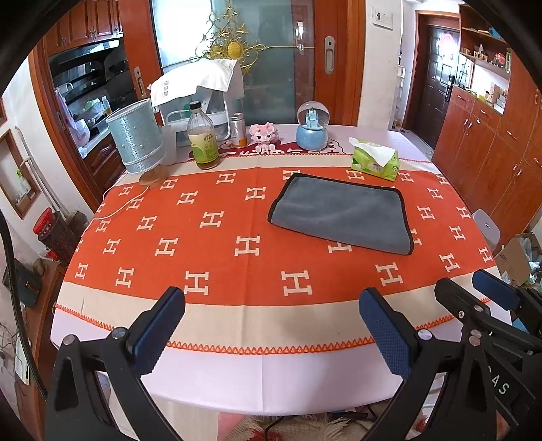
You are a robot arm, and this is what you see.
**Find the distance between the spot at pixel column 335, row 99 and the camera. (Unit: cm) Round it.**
69 centimetres

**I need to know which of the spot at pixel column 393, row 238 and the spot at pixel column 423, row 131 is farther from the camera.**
The spot at pixel column 423, row 131

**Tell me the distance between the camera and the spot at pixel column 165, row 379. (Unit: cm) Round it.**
23 centimetres

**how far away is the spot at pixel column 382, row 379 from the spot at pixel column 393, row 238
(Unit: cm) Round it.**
26 centimetres

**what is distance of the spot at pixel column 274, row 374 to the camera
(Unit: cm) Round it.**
25 centimetres

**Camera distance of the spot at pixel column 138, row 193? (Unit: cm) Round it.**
53 centimetres

